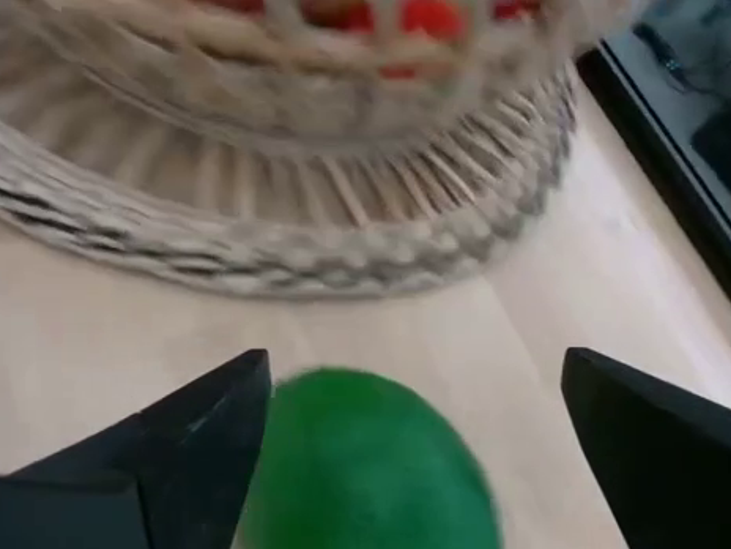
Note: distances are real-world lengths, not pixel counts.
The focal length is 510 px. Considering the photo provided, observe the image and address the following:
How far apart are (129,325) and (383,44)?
120 mm

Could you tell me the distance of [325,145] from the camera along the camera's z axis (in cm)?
21.3

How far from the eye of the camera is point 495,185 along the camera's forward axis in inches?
10.05

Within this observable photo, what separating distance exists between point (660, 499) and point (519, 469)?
129 millimetres

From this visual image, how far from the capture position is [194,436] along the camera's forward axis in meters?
0.07

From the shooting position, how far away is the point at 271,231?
0.20m

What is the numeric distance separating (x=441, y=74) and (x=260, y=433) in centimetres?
13.0

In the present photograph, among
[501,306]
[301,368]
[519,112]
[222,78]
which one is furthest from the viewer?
[519,112]

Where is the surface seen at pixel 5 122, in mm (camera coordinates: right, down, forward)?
(-125, -53, 176)

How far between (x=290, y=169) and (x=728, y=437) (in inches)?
7.15

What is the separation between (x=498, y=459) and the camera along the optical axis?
19.6 centimetres

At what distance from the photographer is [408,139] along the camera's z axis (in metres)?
0.24

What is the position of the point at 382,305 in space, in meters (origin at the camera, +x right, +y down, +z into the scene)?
(0.007, 0.012, 0.207)

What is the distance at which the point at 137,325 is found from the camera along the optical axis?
0.548 ft

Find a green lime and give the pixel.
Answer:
[356,477]

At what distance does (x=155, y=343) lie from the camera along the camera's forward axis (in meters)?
0.17

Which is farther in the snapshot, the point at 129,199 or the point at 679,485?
the point at 129,199

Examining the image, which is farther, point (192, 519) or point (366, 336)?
point (366, 336)
